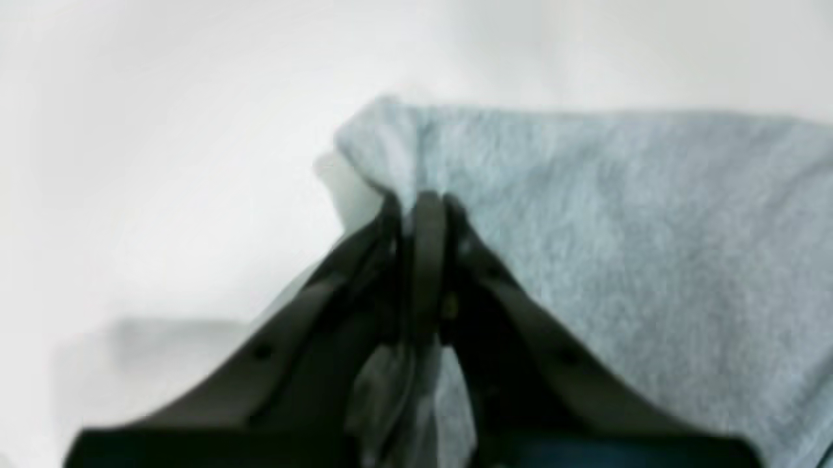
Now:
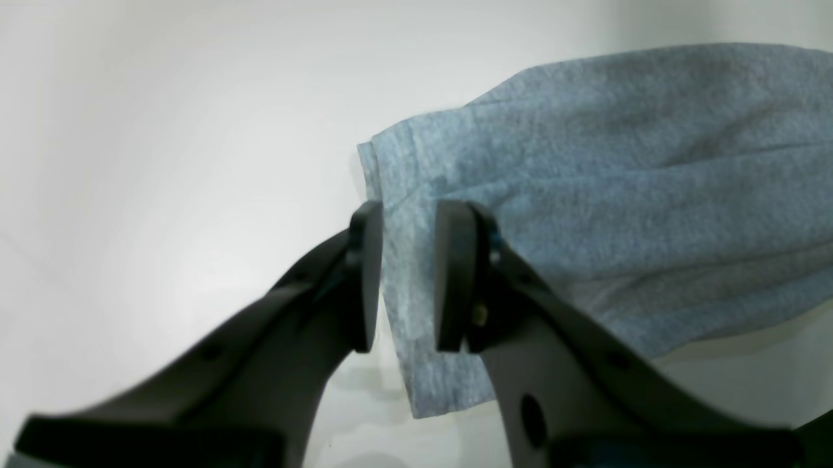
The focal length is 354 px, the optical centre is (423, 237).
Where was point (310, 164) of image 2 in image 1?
out of view
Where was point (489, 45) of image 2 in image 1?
out of view
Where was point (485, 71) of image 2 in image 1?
out of view
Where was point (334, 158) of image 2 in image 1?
out of view
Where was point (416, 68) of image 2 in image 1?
out of view
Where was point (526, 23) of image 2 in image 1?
out of view
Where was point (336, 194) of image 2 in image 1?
out of view
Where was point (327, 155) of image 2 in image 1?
out of view
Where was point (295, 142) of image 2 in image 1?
out of view
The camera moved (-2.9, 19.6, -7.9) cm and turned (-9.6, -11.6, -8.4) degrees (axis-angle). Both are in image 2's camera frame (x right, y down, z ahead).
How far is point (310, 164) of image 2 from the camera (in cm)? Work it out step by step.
Match in image 1: out of view, so can't triangulate
Depth ≈ 21.4 cm
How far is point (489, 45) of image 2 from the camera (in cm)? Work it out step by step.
Match in image 1: out of view, so can't triangulate
Depth ≈ 21.0 cm
